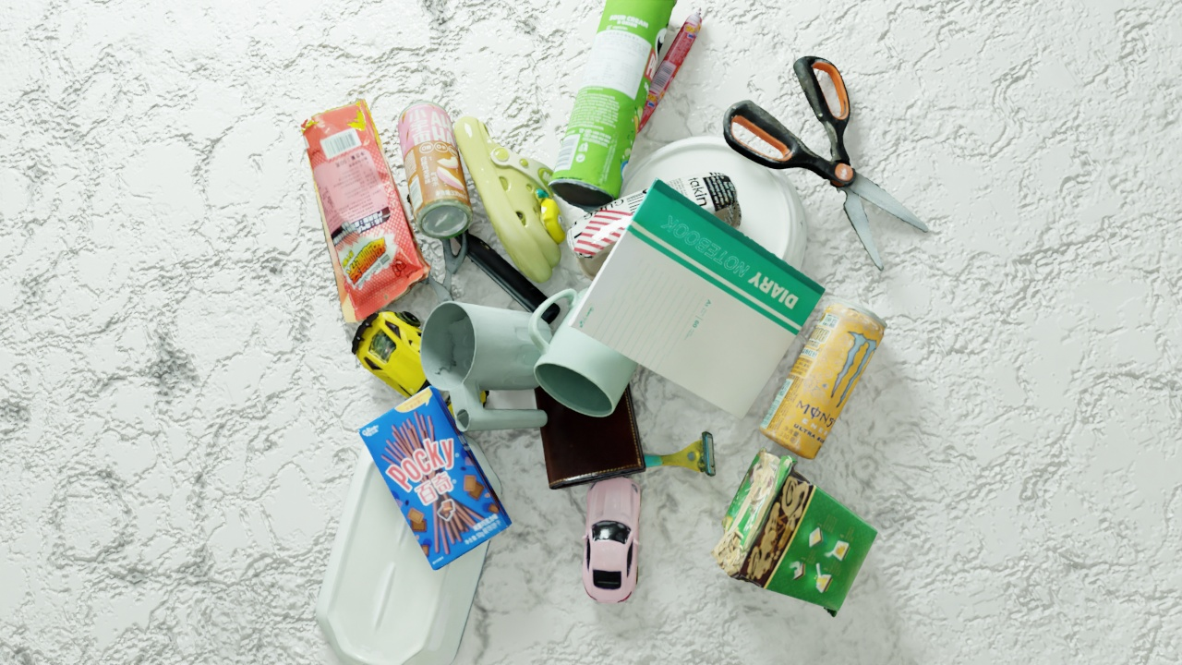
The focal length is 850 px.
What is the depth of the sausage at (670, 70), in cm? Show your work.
Opposite edges: (701, 14), (638, 126)
Real size parallel to the image plane ≈ 13.2 cm
Size in the image = √((701 − 638)² + (126 − 14)²) = 129 px
Depth = focal length × real size ÷ size in the image = 850 × 13.2 ÷ 129 = 87.0 cm
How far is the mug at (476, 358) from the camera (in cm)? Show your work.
Opposite edges: (481, 305), (481, 431)
Real size parallel to the image plane ≈ 11.9 cm
Size in the image = 431 − 305 = 126 px
Depth = focal length × real size ÷ size in the image = 850 × 11.9 ÷ 126 = 80.3 cm
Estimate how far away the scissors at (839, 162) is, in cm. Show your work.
Opposite edges: (802, 58), (925, 232)
Real size parallel to the image plane ≈ 20.5 cm
Size in the image = √((925 − 802)² + (232 − 58)²) = 213 px
Depth = focal length × real size ÷ size in the image = 850 × 20.5 ÷ 213 = 81.8 cm
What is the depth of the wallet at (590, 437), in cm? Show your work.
Opposite edges: (540, 388), (556, 489)
Real size parallel to the image plane ≈ 10.1 cm
Size in the image = √((556 − 540)² + (489 − 388)²) = 102 px
Depth = focal length × real size ÷ size in the image = 850 × 10.1 ÷ 102 = 84.2 cm
